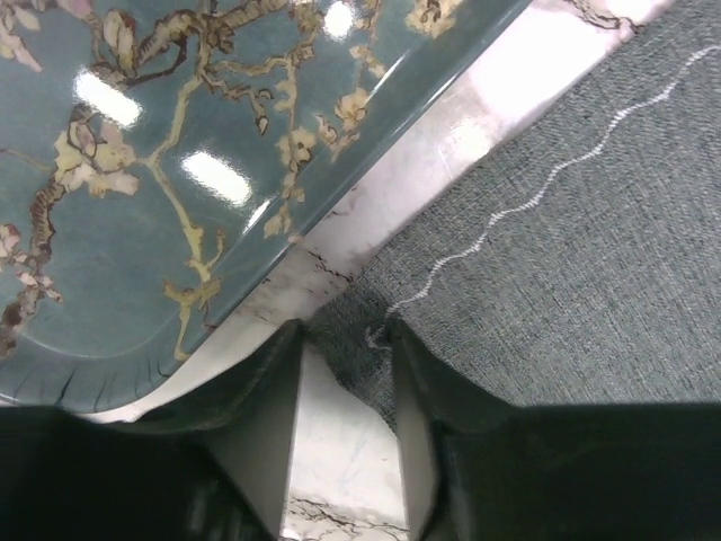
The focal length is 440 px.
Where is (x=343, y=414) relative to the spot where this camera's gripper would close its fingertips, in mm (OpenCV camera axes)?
(-2, 33, 16)

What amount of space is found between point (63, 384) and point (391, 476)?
12.3 centimetres

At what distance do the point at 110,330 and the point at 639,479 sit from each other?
15.6 cm

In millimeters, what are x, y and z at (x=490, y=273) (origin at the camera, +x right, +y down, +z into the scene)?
(42, 0, 148)

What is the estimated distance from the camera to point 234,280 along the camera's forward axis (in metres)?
0.130

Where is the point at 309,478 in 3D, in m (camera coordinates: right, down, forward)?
(-0.022, 0.082, 0.176)

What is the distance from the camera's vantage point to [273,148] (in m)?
0.127

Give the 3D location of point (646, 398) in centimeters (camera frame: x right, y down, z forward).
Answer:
(10.7, 4.8, 16.6)

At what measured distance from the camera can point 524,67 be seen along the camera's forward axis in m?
0.126

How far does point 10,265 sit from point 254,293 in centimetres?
7.6

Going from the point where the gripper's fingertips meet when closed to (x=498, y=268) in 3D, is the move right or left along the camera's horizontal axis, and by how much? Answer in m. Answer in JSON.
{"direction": "right", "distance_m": 0.051}

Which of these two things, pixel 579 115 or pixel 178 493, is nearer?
pixel 178 493

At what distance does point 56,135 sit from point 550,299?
16.1 cm

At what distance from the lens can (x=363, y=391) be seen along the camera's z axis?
0.530ft

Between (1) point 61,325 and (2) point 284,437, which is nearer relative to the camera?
(2) point 284,437

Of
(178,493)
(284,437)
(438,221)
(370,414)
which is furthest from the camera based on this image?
(370,414)

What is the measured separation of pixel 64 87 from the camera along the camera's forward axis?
120mm

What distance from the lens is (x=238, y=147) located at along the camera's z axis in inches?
4.98

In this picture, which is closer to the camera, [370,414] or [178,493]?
[178,493]

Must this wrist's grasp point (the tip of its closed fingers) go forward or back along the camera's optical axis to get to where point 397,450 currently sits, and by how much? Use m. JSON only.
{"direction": "forward", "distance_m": 0.023}

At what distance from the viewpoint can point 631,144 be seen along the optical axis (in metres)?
0.134

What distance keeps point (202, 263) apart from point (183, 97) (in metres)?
0.049

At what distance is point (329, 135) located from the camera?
12.7 cm

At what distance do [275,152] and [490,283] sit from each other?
8.1 centimetres

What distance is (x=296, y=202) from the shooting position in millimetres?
126

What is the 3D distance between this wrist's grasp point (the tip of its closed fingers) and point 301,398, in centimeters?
3.4

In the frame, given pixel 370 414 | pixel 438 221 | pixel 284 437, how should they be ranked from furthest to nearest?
pixel 370 414 > pixel 438 221 > pixel 284 437
